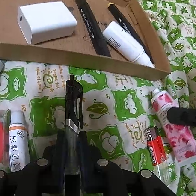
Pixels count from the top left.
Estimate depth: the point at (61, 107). Close to 0.135 meters.
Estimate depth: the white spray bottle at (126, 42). Close to 0.179 meters.
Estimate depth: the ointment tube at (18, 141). Close to 0.095 meters.
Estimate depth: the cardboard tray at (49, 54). Close to 0.126 meters.
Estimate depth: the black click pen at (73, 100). Close to 0.121 meters.
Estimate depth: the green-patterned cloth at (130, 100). Close to 0.181 meters.
